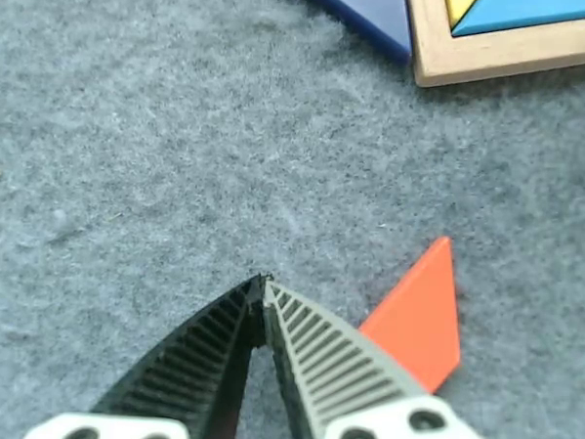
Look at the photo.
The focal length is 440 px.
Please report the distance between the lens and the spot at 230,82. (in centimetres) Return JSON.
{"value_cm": 13.8}
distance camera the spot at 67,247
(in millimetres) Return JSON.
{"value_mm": 136}
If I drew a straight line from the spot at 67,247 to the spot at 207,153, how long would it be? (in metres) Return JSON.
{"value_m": 0.052}
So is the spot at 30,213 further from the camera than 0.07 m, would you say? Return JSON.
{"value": true}
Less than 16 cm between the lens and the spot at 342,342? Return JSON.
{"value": true}
